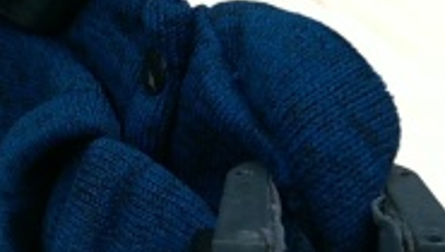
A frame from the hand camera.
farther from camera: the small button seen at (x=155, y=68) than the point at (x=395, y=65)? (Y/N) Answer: N
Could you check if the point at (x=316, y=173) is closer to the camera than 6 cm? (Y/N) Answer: N
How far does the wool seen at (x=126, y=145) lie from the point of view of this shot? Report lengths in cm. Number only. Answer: 11
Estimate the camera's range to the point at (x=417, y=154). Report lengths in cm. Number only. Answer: 29
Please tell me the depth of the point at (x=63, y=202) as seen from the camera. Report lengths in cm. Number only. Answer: 12
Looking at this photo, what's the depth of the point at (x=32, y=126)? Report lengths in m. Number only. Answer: 0.12
